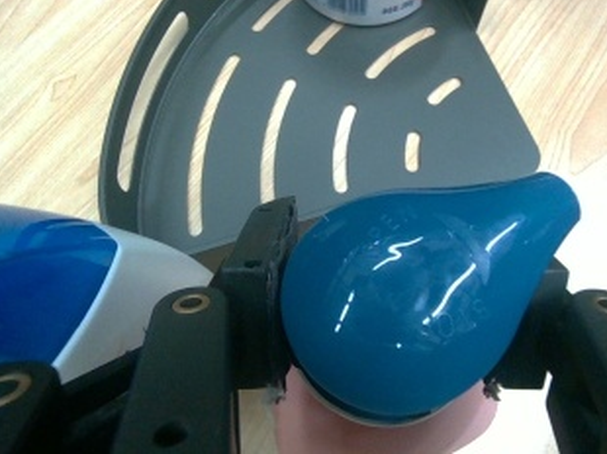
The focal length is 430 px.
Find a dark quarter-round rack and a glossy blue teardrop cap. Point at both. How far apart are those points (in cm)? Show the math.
Dark quarter-round rack: at (280, 104), depth ≈ 25.2 cm
Glossy blue teardrop cap: at (418, 263), depth ≈ 7.5 cm
Offset in the image plane ≈ 8.9 cm
Depth offset = 25.2 - 7.5 = 17.7 cm
Total distance = √(offset in the image plane² + depth offset²) = √(8.9² + 17.7²) = 19.8 cm
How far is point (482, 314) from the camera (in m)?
0.074
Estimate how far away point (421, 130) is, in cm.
24.3
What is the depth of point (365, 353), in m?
0.071
